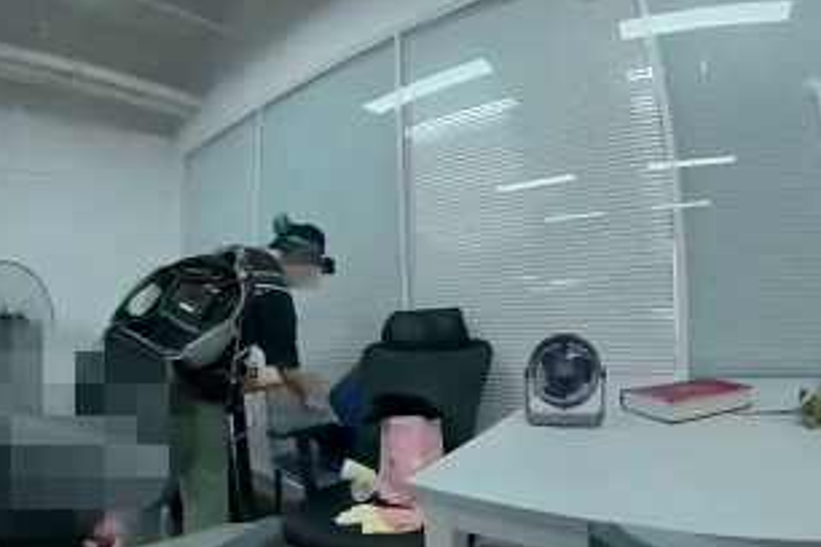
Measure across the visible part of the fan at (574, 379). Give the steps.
True size: about 16.5 cm
Edge pixels: (527, 379), (605, 379)
Apparent size = 605 - 527 = 78 px
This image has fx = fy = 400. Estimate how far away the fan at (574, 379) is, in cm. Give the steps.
Depth = focal length * true size / apparent size = 400 * 16.5 / 78 = 84.6 cm
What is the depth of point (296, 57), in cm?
220.9
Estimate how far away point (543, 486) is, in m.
0.545
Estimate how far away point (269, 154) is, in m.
2.357
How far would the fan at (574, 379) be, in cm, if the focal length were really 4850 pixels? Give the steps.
Depth = focal length * true size / apparent size = 4850 * 16.5 / 78 = 1026.0 cm
